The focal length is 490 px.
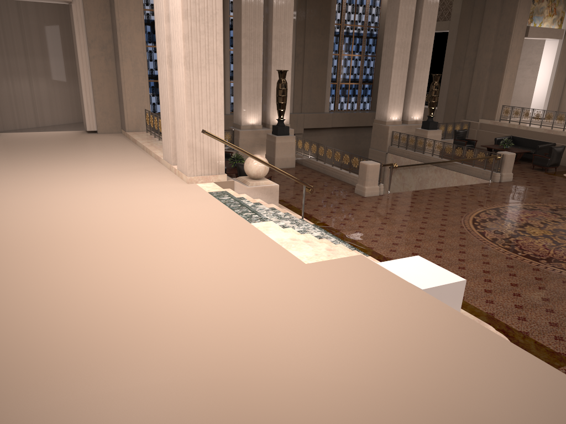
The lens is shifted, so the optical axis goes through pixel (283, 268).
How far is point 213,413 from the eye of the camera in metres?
3.14

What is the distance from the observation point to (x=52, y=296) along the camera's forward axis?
4.55 meters

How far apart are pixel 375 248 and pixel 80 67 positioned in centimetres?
956

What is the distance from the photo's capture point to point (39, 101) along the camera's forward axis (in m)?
19.1

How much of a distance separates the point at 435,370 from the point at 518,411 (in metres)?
0.62

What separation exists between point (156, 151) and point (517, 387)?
9283mm

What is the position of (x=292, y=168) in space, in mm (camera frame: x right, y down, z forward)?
(297, -3046, 14940)

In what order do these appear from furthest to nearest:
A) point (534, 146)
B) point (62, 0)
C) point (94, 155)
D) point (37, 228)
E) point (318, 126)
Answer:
1. point (318, 126)
2. point (534, 146)
3. point (62, 0)
4. point (94, 155)
5. point (37, 228)

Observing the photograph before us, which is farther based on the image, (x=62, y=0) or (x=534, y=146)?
(x=534, y=146)

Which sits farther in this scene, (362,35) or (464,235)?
(362,35)

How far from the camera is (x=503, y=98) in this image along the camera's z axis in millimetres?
19270

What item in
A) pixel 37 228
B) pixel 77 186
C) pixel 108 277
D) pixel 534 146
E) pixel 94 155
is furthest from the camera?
pixel 534 146

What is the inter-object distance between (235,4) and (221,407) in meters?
14.4

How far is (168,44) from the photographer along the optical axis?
871 centimetres

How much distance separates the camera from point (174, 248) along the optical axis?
579cm

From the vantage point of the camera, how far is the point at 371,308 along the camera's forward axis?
4555 millimetres

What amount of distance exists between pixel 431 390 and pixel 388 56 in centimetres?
1652

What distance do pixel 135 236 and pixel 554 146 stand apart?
14396mm

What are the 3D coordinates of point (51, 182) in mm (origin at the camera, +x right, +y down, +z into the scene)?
(-4033, -1490, 8490)

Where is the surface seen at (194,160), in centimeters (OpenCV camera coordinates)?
(-157, -190, 862)

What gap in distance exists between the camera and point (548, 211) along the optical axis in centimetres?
1151

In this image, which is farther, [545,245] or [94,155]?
[94,155]

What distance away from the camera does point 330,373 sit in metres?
3.59
